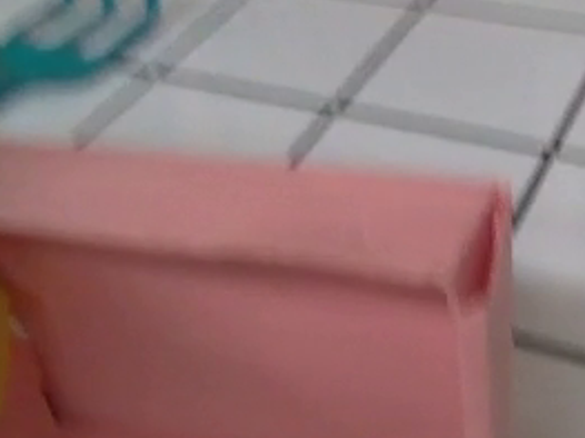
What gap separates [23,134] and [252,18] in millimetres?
131

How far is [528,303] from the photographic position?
0.290 metres

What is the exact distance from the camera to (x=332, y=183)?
18.6 centimetres

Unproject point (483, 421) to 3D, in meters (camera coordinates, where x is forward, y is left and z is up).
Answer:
(0.164, -0.037, -0.039)

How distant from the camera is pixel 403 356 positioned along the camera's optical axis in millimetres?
211

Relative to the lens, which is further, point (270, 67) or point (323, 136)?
point (270, 67)

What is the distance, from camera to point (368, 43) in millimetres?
436

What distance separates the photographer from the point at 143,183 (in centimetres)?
19.9

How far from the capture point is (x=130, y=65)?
452mm

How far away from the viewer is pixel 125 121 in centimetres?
41.4

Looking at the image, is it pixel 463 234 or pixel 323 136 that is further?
pixel 323 136

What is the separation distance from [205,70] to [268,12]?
2.34 inches

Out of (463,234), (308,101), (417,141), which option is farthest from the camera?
(308,101)

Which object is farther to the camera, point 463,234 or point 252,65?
point 252,65

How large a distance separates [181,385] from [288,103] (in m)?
0.184

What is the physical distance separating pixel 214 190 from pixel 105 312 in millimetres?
72

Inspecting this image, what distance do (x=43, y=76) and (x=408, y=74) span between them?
0.175 metres

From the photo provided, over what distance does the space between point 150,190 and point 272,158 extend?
0.594ft

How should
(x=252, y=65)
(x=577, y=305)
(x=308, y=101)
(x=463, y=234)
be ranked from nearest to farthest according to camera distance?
(x=463, y=234)
(x=577, y=305)
(x=308, y=101)
(x=252, y=65)

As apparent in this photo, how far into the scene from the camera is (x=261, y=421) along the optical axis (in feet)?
0.814

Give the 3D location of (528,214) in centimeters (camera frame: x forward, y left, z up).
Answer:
(32.3, -8.9, 0.2)

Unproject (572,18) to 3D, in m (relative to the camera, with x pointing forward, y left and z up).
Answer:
(0.424, -0.138, 0.099)

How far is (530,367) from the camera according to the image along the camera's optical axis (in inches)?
10.59
